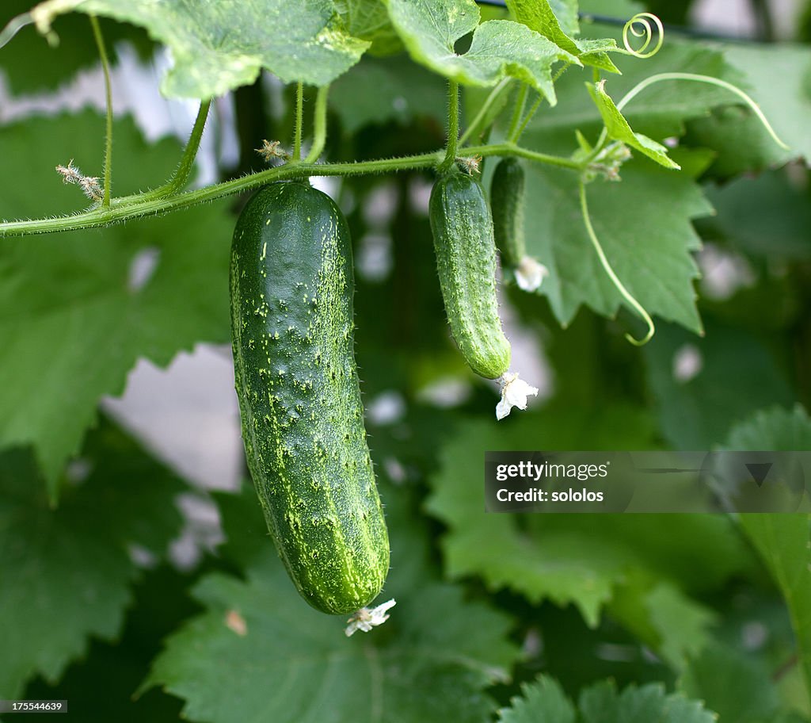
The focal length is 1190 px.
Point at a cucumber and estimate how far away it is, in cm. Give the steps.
Pixel: (305, 396)
Opposite edges: (276, 185), (337, 613)
Size in the image = sqrt((337 - 276)^2 + (613 - 185)^2) = 432 px
True size ≈ 11.6 cm
Distance from the camera = focal length * true size / size in the image = 1190 * 11.6 / 432 = 32.0 cm
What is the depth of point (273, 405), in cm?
31.6
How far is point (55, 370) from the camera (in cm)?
46.8
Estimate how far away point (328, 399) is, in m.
0.321
